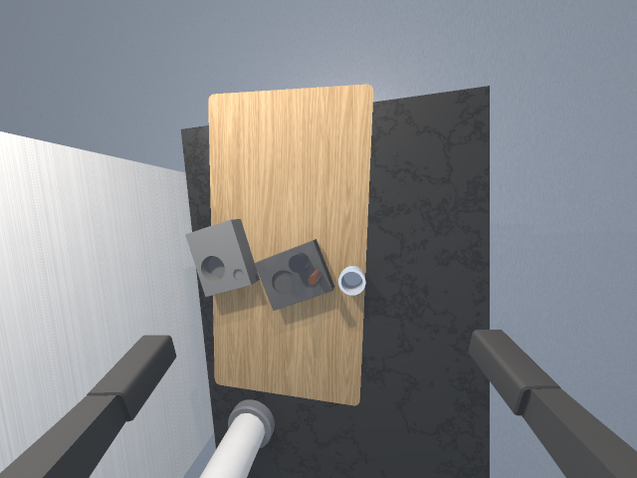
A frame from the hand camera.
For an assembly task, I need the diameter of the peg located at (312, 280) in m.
0.013 meters.
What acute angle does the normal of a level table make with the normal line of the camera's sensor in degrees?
12°.
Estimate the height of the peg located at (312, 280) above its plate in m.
0.043 meters.
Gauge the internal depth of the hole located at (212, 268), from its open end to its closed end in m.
0.021 meters.
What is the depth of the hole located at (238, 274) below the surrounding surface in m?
0.004 meters.
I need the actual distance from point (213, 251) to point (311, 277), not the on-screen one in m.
0.187 meters.
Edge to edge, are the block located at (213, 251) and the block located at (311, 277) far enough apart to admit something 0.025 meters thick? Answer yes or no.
No.
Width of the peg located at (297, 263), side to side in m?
0.029 meters.
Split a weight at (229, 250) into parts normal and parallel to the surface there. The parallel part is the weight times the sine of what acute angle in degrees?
0°.
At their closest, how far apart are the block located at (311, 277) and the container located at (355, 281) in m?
0.015 meters.
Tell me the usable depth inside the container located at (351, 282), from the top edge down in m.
0.033 meters.
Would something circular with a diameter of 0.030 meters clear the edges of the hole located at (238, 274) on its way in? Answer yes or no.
No.
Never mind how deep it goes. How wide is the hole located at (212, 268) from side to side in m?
0.046 meters.
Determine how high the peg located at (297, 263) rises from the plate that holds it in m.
0.025 meters.
